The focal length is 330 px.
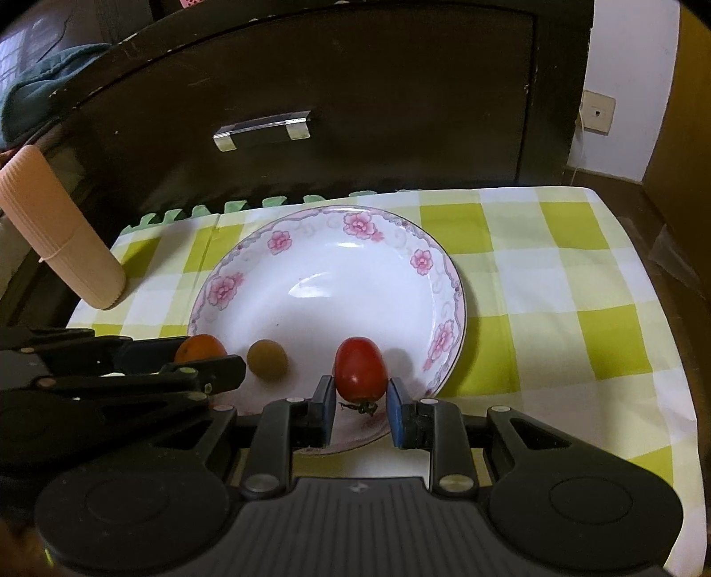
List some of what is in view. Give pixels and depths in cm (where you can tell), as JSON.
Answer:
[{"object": "ribbed peach cylinder", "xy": [61, 240]}, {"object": "red cherry tomato", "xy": [358, 375], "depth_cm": 13.6}, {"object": "small tan-green fruit", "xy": [266, 360], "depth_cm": 19.7}, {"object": "clear handle", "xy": [261, 129]}]

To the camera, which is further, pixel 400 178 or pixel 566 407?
pixel 400 178

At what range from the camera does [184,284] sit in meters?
0.28

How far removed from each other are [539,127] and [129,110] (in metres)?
0.39

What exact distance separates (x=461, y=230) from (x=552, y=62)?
16.7 centimetres

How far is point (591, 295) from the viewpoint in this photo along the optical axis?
0.21 meters

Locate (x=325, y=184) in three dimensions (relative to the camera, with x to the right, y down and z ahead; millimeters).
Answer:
(-32, -120, 305)

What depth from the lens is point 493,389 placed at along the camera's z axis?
0.19 meters

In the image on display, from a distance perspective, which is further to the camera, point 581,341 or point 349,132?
point 349,132

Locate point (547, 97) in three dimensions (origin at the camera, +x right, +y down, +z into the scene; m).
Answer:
(0.152, -0.170, 0.194)

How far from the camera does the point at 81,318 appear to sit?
274mm

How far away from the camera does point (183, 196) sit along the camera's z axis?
328 mm

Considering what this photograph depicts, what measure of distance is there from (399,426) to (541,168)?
0.27 metres

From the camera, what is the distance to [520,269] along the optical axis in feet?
0.76

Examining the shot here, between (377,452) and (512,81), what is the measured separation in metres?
0.28

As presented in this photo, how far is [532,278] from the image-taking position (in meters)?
0.22

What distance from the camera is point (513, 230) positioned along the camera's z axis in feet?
0.82

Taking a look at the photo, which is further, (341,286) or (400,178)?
(400,178)
